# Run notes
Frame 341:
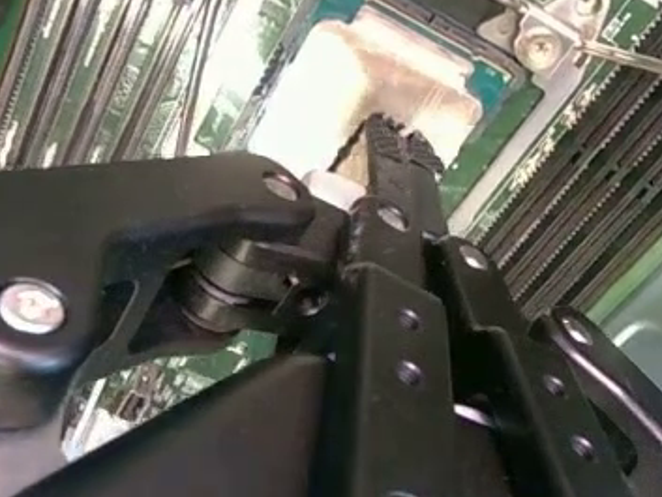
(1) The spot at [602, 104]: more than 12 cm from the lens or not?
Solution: yep
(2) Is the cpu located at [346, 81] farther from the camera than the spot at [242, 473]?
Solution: yep
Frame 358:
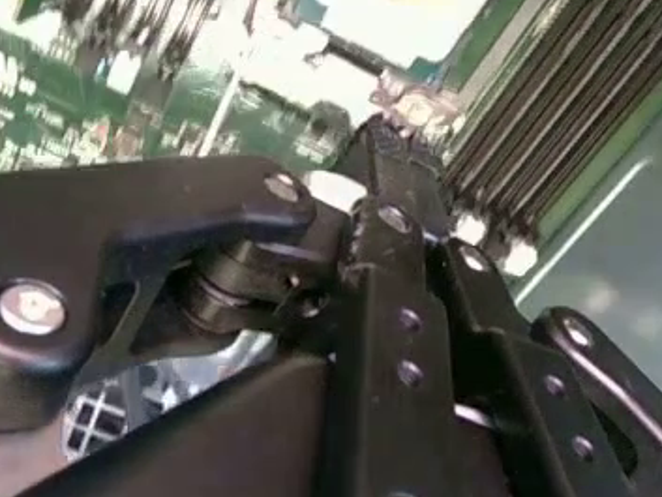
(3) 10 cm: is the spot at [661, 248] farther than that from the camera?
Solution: yep
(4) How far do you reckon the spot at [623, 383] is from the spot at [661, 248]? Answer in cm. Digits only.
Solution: 11.0
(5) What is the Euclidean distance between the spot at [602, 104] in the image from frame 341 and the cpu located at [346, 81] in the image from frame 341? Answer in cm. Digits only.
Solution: 6.0
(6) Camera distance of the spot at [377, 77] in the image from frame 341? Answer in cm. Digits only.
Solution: 16.0
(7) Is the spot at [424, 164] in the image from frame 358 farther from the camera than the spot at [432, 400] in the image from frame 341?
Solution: yep
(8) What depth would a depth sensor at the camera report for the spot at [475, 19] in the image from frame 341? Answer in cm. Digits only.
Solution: 15.7
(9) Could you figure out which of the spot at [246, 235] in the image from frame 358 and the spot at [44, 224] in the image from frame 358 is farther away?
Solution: spot at [246, 235] in the image from frame 358
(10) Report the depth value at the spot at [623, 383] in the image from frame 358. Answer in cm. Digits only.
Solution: 11.0
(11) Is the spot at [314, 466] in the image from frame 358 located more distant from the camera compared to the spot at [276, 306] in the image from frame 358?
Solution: nope
